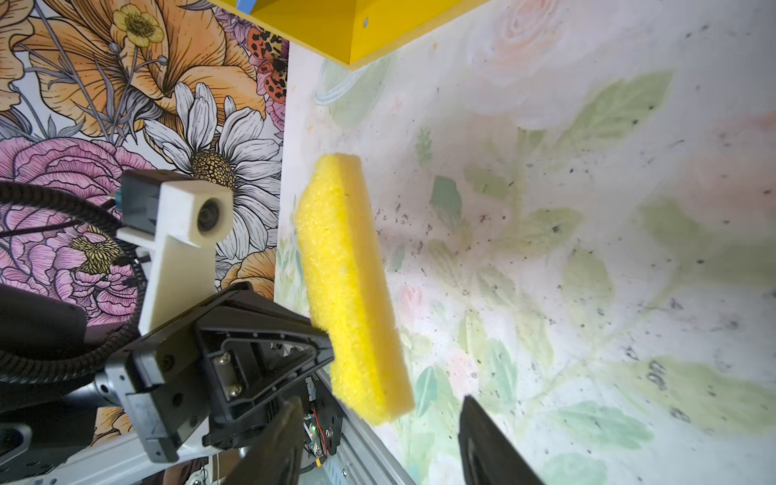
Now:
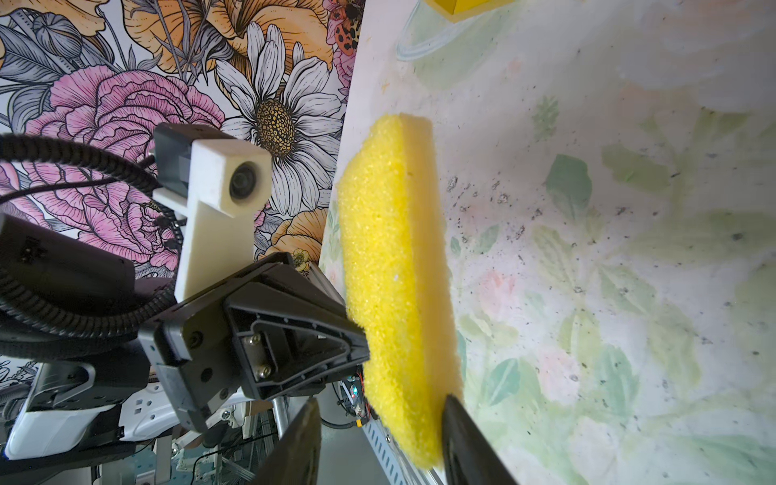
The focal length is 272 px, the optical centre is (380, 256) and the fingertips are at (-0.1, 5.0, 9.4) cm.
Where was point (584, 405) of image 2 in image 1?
[484, 400]
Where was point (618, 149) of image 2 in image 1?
[473, 167]
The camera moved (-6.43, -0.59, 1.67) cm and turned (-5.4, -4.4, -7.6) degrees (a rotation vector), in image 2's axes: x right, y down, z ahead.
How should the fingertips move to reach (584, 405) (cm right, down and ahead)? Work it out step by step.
Match in image 1: (484, 400)
Lens distortion: small
Without the rotation = (484, 400) rotated by (5.4, 4.4, 7.6) degrees = (485, 386)
Disparity in x = 485 − 584 = -99 px
Pixels from centre = 485 − 380 = 105 px
Depth = (focal length × move right − pixels from centre × move ahead) ÷ disparity = (272 × (-6.43) − 105 × 1.67) ÷ (-99) = (-1748.96 − 175.35) ÷ (-99) = -1924.31 ÷ (-99) = 19.4 cm
Right of the camera ≈ 14.6 cm
Down from the camera ≈ 10.0 cm
From the fingertips = (right, down, depth) − fingertips = (14.6, 10.0, 19.4) − (-0.1, 5.0, 9.4) = (14.7, 5.0, 10.0) cm
Is that point where the fingertips would close? no
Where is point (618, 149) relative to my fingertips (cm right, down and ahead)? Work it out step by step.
Match in image 1: (473, 167)
Lens distortion: small
Without the rotation = (473, 167) rotated by (5.4, 4.4, 7.6) degrees = (514, 150)
Disparity in x = 514 − 618 = -104 px
Pixels from centre = 514 − 380 = 134 px
Depth = (focal length × move right − pixels from centre × move ahead) ÷ disparity = (272 × (-6.43) − 134 × 1.67) ÷ (-104) = (-1748.96 − 223.78) ÷ (-104) = -1972.74 ÷ (-104) = 19.0 cm
Right of the camera ≈ 16.7 cm
Down from the camera ≈ -7.0 cm
From the fingertips = (right, down, depth) − fingertips = (16.7, -7.0, 19.0) − (-0.1, 5.0, 9.4) = (16.8, -12.0, 9.6) cm
Is that point where the fingertips would close? no
